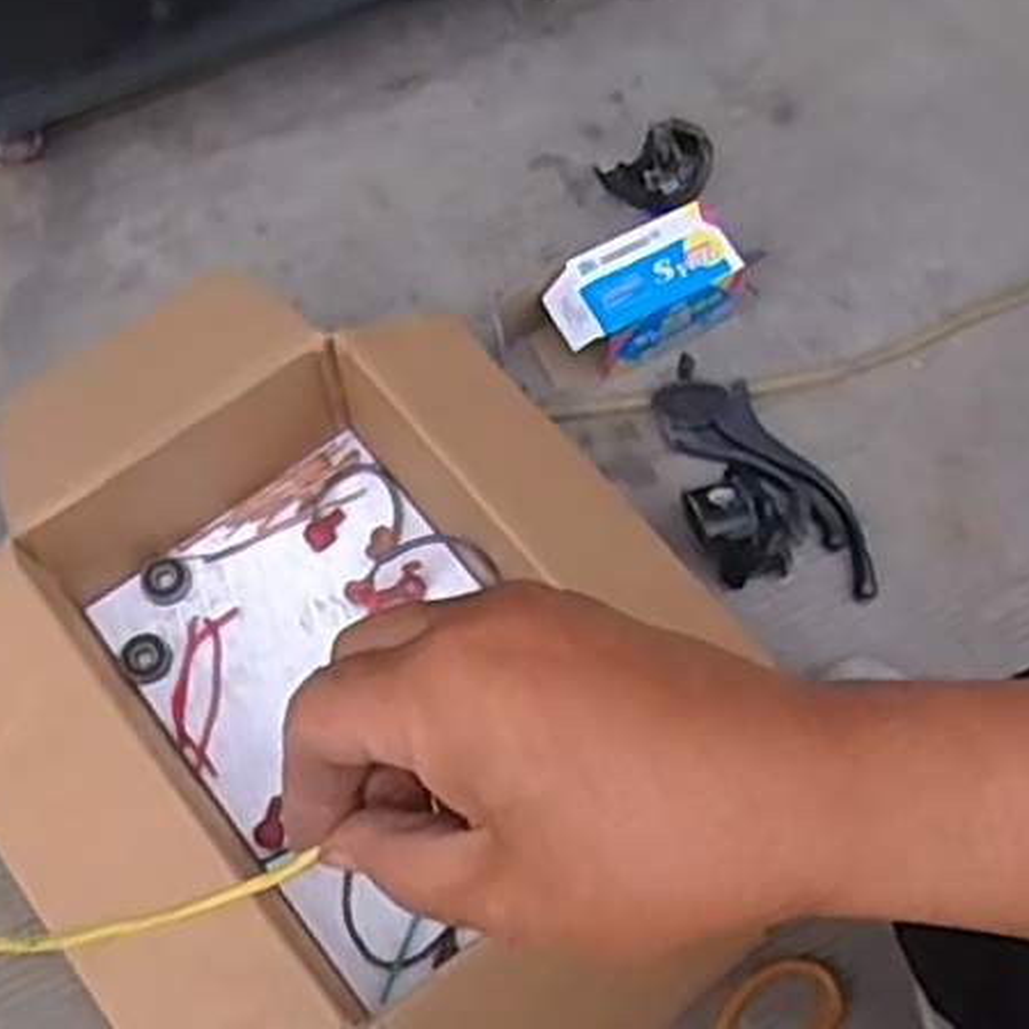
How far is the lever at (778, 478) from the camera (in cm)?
82.6
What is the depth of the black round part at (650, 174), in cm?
92.7
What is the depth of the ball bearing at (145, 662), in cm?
78.9
